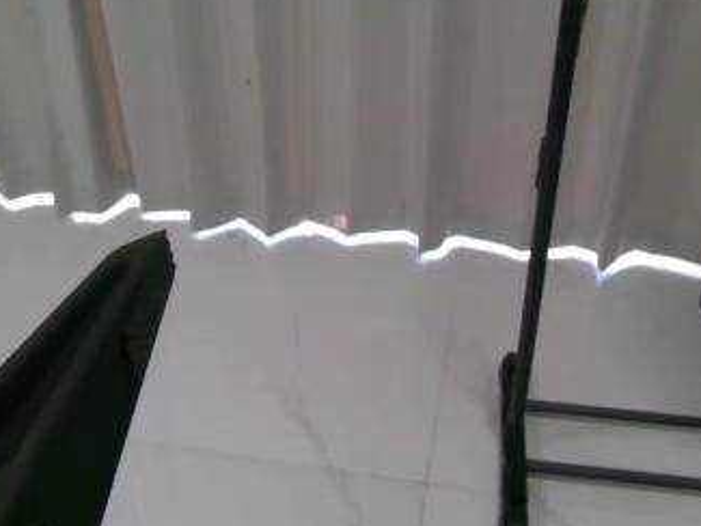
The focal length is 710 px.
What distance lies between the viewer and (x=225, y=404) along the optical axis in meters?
1.175

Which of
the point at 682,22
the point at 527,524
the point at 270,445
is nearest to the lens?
the point at 527,524

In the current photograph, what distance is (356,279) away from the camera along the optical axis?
1.493m

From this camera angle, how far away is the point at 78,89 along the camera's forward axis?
161.7 cm

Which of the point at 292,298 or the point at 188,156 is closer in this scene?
the point at 292,298

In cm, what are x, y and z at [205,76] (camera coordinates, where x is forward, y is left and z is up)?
(160.6, 32.3, 42.2)

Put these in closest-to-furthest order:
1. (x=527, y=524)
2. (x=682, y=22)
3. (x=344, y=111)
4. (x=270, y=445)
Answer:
(x=527, y=524), (x=270, y=445), (x=682, y=22), (x=344, y=111)

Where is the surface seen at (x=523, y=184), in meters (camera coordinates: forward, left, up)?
(1.629, -0.410, 0.184)

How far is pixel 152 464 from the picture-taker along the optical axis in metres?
1.058

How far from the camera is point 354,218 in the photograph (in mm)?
1705

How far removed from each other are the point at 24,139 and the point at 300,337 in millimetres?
937

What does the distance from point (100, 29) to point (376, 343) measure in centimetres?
96.8

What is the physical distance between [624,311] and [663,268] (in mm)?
223

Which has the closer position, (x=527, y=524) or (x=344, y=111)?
(x=527, y=524)

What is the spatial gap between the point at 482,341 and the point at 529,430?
233 mm

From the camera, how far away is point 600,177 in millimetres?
1569

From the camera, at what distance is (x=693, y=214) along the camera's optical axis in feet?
5.171

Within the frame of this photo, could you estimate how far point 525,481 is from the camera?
99.9 cm

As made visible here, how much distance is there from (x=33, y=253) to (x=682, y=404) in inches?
54.13

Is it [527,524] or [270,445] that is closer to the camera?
[527,524]

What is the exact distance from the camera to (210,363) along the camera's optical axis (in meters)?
1.261

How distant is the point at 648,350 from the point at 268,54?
39.35 inches

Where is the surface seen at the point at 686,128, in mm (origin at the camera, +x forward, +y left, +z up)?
(1484, -737, 294)
